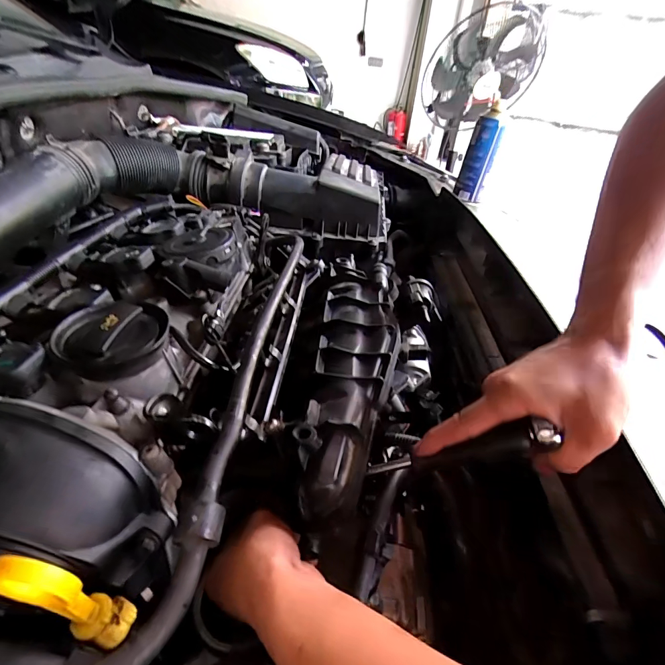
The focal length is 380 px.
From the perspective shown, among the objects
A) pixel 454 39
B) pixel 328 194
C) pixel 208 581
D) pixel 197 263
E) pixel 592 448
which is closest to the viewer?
pixel 592 448

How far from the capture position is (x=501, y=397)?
0.259 metres

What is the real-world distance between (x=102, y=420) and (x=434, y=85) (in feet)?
6.117

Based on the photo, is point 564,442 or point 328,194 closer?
point 564,442

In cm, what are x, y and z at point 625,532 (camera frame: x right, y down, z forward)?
(21.6, 14.7, 27.7)

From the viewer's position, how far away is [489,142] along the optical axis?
0.724 metres

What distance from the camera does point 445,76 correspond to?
1715 millimetres

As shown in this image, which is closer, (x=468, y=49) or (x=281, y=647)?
(x=281, y=647)

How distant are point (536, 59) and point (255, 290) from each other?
6.547 feet

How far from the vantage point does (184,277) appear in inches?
15.32

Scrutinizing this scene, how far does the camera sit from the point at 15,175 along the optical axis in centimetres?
41.6

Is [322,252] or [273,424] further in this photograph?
[322,252]

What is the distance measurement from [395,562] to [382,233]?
0.503m

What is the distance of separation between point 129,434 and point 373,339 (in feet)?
0.747

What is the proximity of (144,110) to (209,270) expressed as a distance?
594mm

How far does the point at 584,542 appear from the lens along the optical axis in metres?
0.337

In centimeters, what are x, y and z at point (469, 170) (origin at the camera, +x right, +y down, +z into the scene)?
(27.8, -32.8, 76.1)

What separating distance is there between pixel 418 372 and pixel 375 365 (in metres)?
0.081

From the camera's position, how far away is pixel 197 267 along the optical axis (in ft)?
1.281

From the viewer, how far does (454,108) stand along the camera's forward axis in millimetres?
1897

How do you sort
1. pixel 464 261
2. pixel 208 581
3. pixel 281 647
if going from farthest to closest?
pixel 464 261 > pixel 208 581 > pixel 281 647

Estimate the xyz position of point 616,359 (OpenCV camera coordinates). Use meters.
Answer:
(0.192, 0.018, 0.254)

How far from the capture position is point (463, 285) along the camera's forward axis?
716mm
